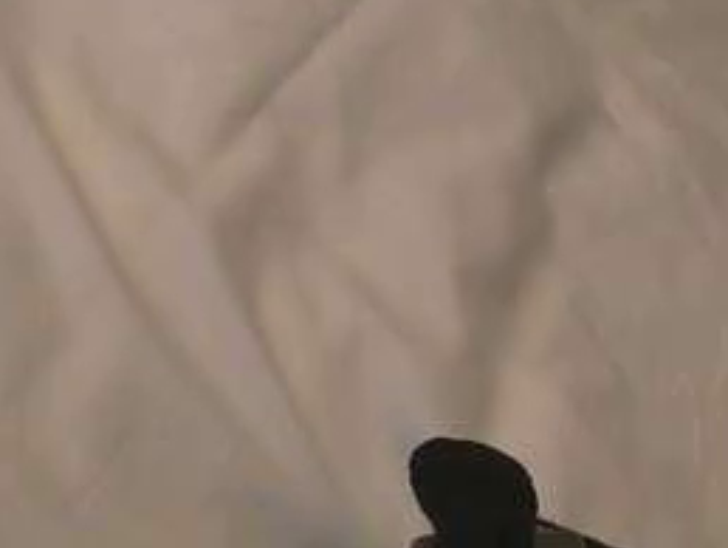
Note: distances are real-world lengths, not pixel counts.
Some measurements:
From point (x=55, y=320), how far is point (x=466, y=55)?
22.6 cm.
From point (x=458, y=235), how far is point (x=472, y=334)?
3.6 cm.
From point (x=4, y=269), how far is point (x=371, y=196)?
12.3 cm.
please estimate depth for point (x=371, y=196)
31.1 cm.
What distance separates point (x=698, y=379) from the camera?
37.3 cm.
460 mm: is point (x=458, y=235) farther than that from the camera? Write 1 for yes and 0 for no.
0
